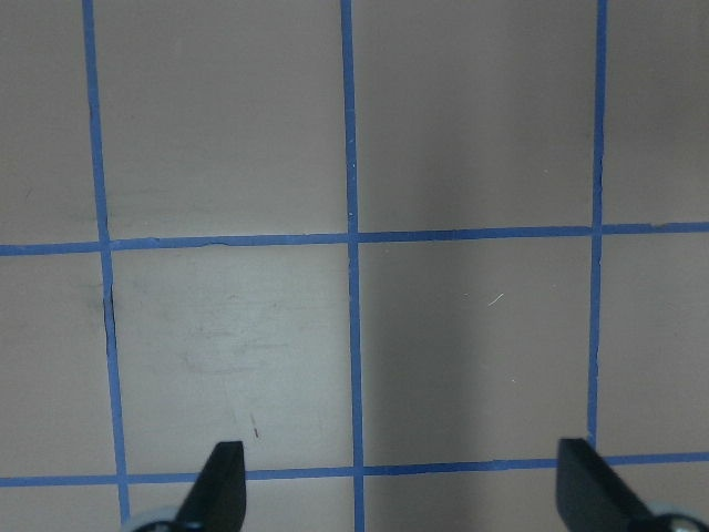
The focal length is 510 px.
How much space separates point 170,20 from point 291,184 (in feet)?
0.62

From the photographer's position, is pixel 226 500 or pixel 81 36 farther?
pixel 81 36

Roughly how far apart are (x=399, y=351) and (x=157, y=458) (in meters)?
0.27

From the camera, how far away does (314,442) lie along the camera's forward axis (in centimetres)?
52.5

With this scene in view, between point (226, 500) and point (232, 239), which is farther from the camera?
point (232, 239)

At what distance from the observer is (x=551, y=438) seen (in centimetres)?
53.0

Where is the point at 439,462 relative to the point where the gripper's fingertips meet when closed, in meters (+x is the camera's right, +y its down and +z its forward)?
(0.071, 0.146, 0.369)

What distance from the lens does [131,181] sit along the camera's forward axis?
49.5cm

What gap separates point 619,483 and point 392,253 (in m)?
0.40

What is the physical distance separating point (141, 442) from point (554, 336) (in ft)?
1.42

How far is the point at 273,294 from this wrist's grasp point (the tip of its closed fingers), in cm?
36.3

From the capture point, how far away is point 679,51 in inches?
19.48

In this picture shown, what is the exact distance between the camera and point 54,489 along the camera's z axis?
52.3 cm

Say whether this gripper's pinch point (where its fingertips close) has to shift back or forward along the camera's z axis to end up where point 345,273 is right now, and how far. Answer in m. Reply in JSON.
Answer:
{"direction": "forward", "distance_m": 0.348}

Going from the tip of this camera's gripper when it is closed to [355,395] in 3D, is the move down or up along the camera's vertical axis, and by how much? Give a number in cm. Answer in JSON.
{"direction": "down", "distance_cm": 7.4}

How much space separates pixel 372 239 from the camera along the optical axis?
19.92 inches

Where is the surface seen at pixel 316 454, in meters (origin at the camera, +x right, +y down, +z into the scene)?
(-0.044, 0.195, 0.526)

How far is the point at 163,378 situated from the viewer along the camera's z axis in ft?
1.69

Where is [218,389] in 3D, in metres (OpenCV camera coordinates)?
(-0.142, 0.126, 0.517)

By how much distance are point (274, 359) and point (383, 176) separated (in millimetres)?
212

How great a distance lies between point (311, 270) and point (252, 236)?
0.221 ft

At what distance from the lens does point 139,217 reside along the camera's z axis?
1.636 ft

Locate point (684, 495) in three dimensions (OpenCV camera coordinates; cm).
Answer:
(34.4, 24.5, 54.0)

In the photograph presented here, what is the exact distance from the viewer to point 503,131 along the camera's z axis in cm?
49.9
